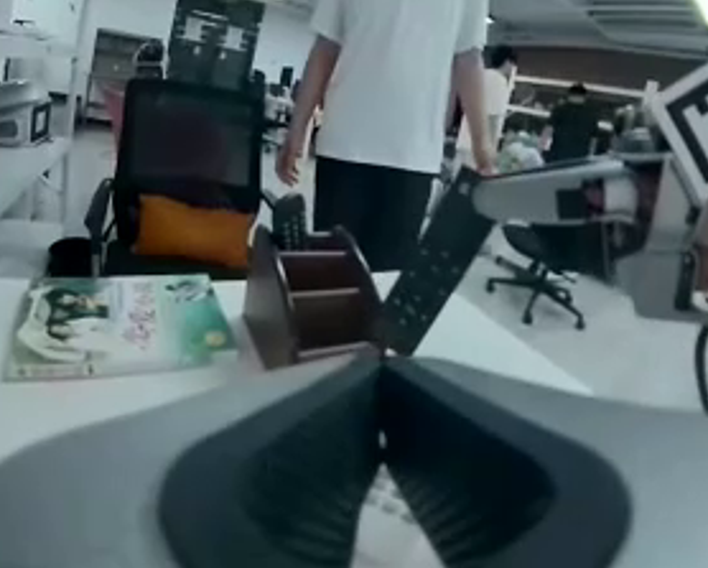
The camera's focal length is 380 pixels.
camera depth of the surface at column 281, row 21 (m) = 4.12
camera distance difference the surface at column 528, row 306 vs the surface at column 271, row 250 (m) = 1.87
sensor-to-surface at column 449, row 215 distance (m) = 0.27
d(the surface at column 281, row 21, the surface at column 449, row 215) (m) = 5.17
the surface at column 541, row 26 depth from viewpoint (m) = 3.93
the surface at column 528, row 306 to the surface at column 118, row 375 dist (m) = 2.28
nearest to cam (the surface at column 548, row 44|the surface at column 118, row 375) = surface at column 118, row 375
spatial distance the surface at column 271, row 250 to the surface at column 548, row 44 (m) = 5.49
